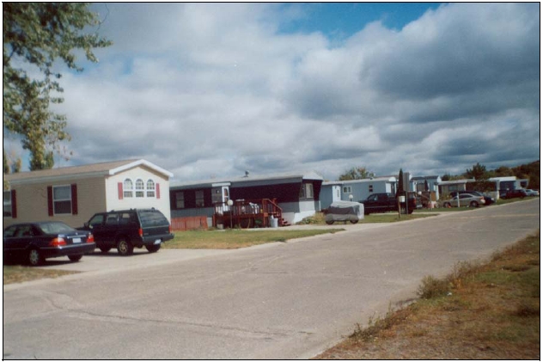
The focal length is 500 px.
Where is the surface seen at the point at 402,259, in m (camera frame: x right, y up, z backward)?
(3.47, -2.07, -13.22)

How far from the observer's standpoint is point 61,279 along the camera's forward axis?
42.1ft

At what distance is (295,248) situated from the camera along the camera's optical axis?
57.7 ft

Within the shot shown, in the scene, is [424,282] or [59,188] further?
[59,188]

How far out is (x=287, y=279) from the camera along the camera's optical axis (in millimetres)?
10781

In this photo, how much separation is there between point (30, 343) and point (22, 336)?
496 mm

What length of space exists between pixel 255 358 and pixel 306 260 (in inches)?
329

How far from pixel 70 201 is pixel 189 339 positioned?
2100 cm

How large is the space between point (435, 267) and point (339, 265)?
2369mm

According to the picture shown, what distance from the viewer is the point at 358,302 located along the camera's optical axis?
27.2 ft

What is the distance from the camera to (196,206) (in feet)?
123

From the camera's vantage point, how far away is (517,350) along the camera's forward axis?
507cm

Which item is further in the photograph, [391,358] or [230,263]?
[230,263]

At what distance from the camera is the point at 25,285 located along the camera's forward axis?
40.1ft

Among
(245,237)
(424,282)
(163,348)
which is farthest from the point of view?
(245,237)

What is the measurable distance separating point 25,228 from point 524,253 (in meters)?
14.5

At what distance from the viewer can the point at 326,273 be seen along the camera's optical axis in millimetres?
11336

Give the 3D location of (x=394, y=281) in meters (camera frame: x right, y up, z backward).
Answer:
(2.47, -2.02, -10.01)

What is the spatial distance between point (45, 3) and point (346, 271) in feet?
33.5

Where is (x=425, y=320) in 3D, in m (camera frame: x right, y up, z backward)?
(1.98, -1.79, -6.41)

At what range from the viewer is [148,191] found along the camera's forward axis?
27109mm

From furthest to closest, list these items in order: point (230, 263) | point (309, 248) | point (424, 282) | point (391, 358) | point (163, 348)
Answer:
point (309, 248) > point (230, 263) > point (424, 282) > point (163, 348) > point (391, 358)

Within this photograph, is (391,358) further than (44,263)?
No
